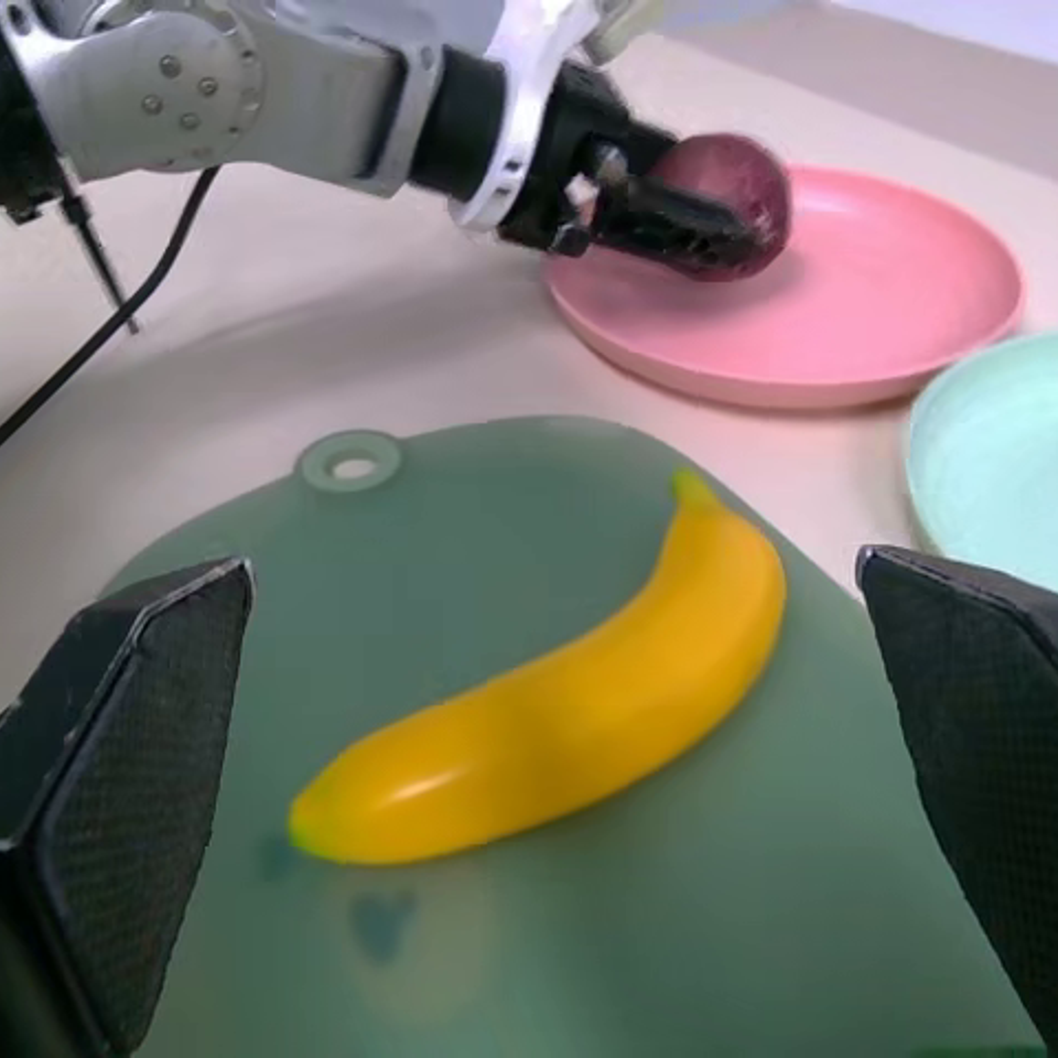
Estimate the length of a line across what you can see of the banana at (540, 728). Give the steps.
Physical size ≈ 12.7 cm
Endpoints: (380, 863), (767, 540)
Apparent size = √((767 - 380)² + (863 - 540)²) = 504 px
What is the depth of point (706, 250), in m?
0.343
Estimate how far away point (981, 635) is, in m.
0.077
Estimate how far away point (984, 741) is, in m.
0.076
